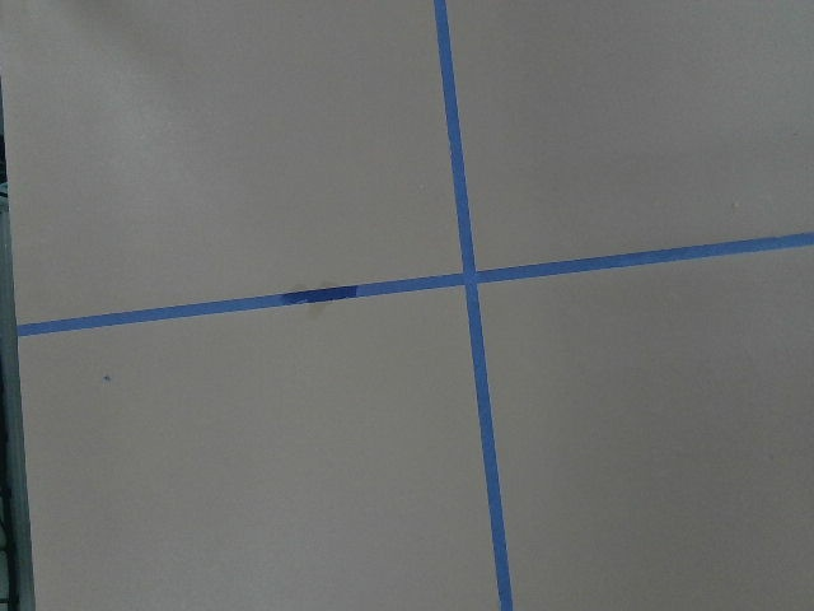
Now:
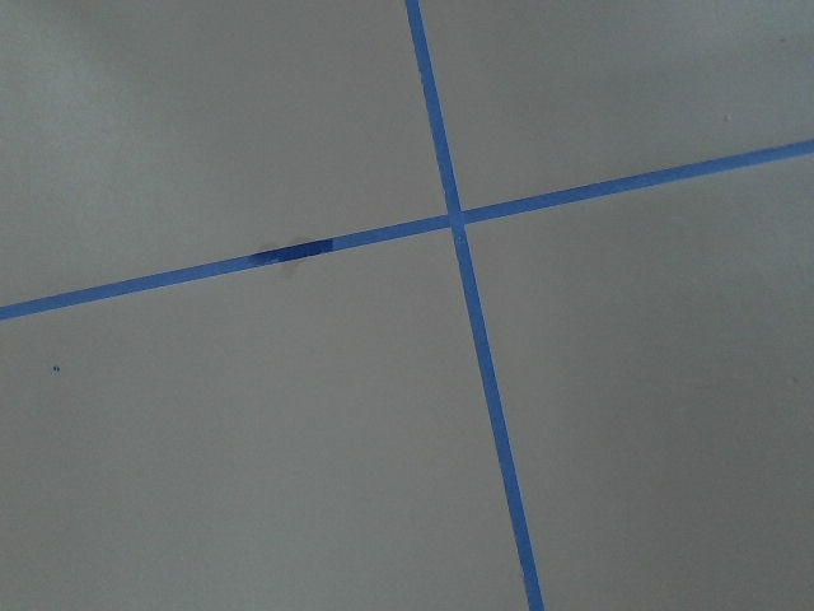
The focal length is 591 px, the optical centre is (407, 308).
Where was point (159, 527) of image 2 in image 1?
[185, 527]
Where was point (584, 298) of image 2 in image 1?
[581, 362]
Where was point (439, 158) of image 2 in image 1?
[460, 220]
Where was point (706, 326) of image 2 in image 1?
[693, 399]
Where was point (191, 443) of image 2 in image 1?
[218, 456]
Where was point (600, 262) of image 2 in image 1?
[600, 330]
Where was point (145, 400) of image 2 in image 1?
[181, 414]
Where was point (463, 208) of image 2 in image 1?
[478, 268]
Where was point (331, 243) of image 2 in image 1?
[355, 290]
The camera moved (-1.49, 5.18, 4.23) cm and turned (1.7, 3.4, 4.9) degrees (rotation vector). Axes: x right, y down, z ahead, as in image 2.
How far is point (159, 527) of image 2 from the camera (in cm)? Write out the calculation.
In image 1: (185, 527)
Lens distortion: small
Corrected for the turn = (185, 527) rotated by (-1.7, -3.4, -4.9) degrees = (162, 573)
Parallax in y = 573 - 527 = 46 px
Pixels from centre = 573 - 308 = 265 px
Depth = (focal length × move down - pixels from centre × move ahead) / parallax = (591 × 5.18 - 265 × 4.23) / 46 = (3061.38 - 1120.95) / 46 = 1940.43 / 46 = 42.2 cm
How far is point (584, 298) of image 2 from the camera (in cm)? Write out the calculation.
In image 1: (581, 362)
Lens distortion: small
Corrected for the turn = (581, 362) rotated by (-1.7, -3.4, -4.9) degrees = (549, 365)
Parallax in y = 365 - 298 = 67 px
Pixels from centre = 365 - 308 = 57 px
Depth = (focal length × move down - pixels from centre × move ahead) / parallax = (591 × 5.18 - 57 × 4.23) / 67 = (3061.38 - 241.11) / 67 = 2820.27 / 67 = 42.1 cm
